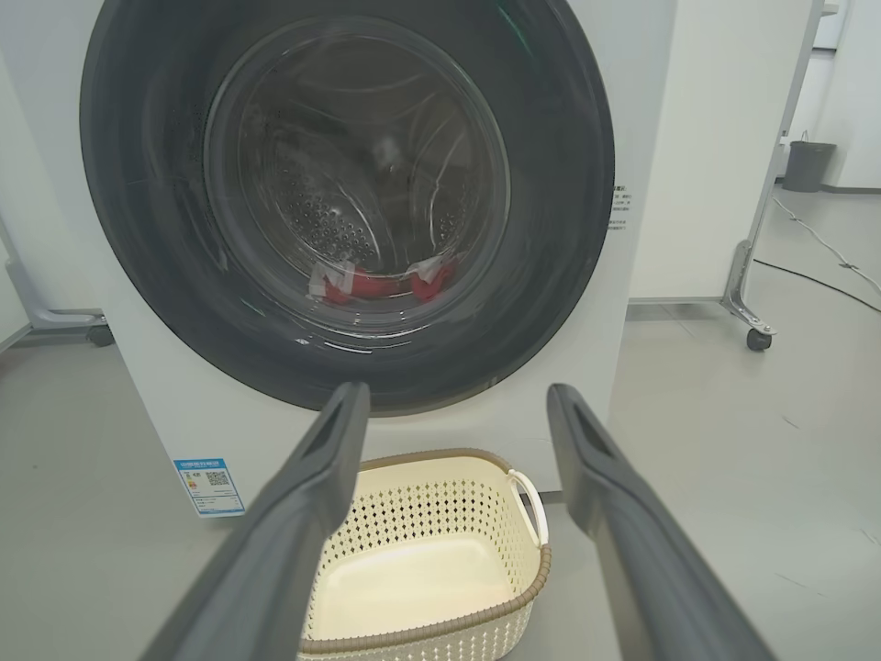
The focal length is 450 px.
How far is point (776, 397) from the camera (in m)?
0.926
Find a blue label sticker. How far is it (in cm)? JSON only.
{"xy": [206, 478], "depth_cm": 59.9}
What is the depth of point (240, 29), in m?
0.371
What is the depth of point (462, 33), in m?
0.371
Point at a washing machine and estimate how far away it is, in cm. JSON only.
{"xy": [349, 168], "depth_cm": 51.2}
